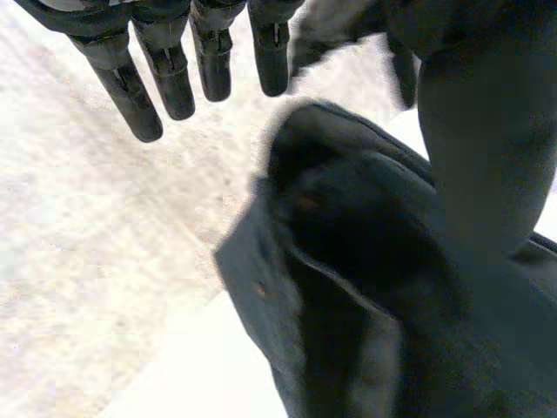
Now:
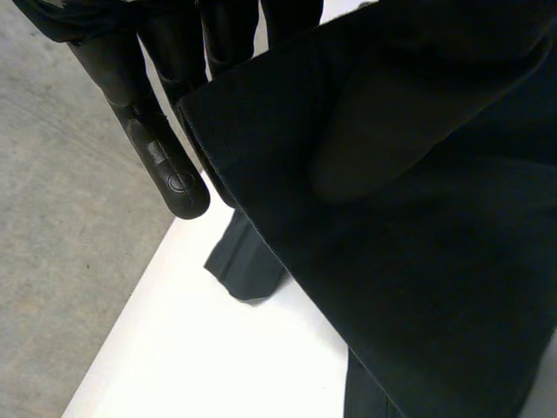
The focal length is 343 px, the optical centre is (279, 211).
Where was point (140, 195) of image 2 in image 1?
[191, 267]
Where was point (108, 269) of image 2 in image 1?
[137, 332]
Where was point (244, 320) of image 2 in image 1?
out of view
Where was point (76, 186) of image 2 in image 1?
[136, 244]
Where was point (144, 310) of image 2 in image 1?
[152, 393]
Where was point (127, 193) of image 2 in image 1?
[179, 262]
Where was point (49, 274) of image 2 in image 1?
[82, 322]
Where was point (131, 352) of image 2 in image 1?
out of view
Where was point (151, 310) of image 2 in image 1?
[159, 398]
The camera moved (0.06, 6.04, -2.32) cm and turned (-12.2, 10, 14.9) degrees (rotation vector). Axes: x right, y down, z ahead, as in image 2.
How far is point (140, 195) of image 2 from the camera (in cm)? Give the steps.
In image 1: (191, 267)
Lens distortion: small
With the camera's turn undone = (191, 267) rotated by (12.2, -10, -14.9) degrees = (135, 225)
Parallax in y = 225 − 195 = 30 px
Pixels from centre = 225 − 211 = 14 px
Depth = (focal length × move down − pixels from centre × move ahead) ÷ parallax = (343 × 6.04 − 14 × (-2.32)) ÷ 30 = (2071.72 − (-32.48)) ÷ 30 = 2104.2 ÷ 30 = 70.1 cm
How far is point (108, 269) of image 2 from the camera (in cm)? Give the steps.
In image 1: (137, 332)
Lens distortion: small
With the camera's turn undone = (137, 332) rotated by (12.2, -10, -14.9) degrees = (102, 302)
Parallax in y = 302 − 269 = 33 px
Pixels from centre = 302 − 211 = 91 px
Depth = (focal length × move down − pixels from centre × move ahead) ÷ parallax = (343 × 6.04 − 91 × (-2.32)) ÷ 33 = (2071.72 − (-211.12)) ÷ 33 = 2282.84 ÷ 33 = 69.2 cm
